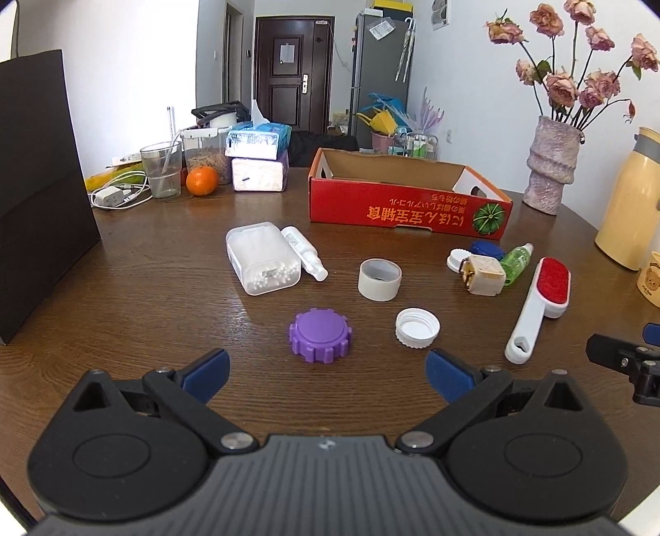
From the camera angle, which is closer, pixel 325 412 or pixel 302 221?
pixel 325 412

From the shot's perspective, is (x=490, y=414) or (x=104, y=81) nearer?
(x=490, y=414)

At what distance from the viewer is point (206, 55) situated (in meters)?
2.185

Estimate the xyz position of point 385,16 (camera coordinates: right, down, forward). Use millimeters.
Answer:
(547, -2512, 2176)

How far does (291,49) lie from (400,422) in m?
4.831

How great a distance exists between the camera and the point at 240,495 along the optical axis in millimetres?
42

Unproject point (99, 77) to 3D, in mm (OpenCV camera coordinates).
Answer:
(-2205, -1901, 1871)

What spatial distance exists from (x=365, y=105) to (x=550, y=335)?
2.918 metres

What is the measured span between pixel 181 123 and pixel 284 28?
257.0cm

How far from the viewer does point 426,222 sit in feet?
1.466

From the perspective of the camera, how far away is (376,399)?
0.217 metres

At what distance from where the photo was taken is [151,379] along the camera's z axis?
0.264 feet

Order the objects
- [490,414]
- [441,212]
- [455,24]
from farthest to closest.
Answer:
1. [455,24]
2. [441,212]
3. [490,414]

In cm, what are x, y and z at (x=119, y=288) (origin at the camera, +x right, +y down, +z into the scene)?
(-24.6, 1.6, 30.1)

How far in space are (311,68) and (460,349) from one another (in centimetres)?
469.8

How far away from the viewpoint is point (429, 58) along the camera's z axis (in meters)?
1.974

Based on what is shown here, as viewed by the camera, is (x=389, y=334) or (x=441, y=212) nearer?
(x=389, y=334)

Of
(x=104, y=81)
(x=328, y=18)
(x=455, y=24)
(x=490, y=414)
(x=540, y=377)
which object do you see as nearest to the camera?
(x=490, y=414)

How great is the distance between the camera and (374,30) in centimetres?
223.0

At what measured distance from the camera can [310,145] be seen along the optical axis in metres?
1.754

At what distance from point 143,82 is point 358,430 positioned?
308.5 cm

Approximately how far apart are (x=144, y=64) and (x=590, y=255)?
125.66 inches

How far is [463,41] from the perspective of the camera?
136.2 cm
